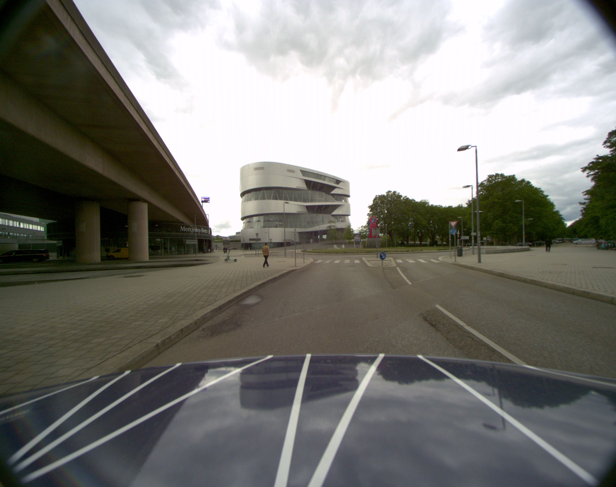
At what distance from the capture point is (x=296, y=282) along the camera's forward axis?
10.2 meters

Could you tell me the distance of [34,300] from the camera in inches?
241

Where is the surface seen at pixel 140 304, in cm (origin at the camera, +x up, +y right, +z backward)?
(-155, -447, -573)

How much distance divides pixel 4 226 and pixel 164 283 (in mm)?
88641

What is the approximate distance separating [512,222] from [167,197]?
80.1 metres

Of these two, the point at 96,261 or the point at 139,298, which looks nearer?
the point at 139,298

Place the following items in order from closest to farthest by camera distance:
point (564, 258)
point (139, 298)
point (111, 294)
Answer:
point (139, 298)
point (111, 294)
point (564, 258)

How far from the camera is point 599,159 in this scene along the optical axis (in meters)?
26.7

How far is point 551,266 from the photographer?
10.8 meters

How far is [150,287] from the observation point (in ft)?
26.9

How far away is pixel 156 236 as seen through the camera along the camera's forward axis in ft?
150

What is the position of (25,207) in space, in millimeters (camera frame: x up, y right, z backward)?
(5235, -39064, -29746)

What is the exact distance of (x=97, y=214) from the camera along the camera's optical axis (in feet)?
84.0

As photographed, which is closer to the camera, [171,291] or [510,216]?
[171,291]

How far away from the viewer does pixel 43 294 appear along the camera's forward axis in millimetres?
7075

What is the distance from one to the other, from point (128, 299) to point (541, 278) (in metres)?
13.6

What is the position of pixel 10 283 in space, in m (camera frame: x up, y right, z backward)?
(-1.84, -14.81, -10.70)

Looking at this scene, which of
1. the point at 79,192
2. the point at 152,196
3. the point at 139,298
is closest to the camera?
the point at 139,298

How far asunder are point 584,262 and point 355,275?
13.0 meters

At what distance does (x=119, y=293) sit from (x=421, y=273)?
12.5 metres

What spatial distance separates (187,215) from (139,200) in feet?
102

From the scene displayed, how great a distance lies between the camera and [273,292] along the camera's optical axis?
26.4ft

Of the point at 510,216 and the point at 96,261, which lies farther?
the point at 510,216
